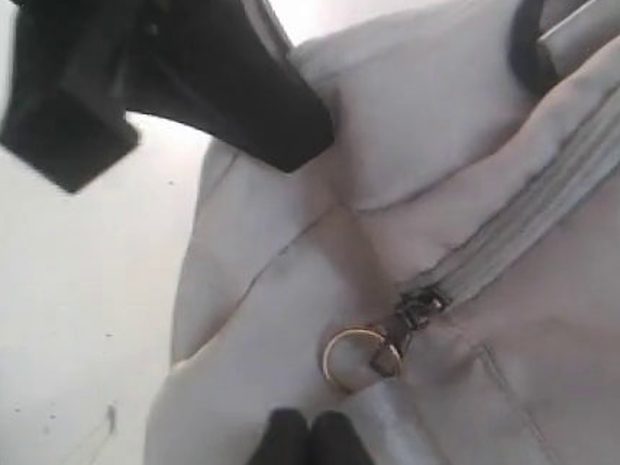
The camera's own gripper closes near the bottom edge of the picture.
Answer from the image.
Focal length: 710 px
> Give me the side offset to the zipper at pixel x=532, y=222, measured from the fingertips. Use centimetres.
right 7.2 cm
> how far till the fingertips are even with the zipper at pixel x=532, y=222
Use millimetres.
115 mm
